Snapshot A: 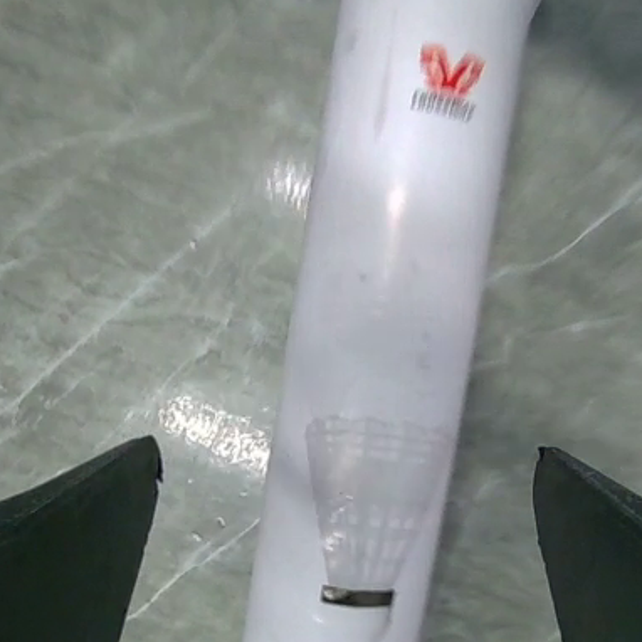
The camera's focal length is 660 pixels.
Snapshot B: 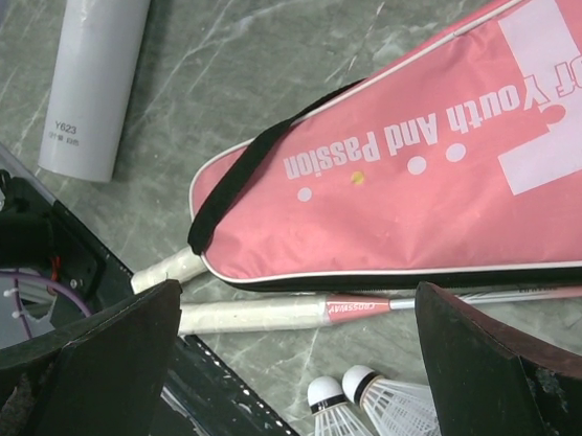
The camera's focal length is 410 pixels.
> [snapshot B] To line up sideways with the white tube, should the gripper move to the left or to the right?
Left
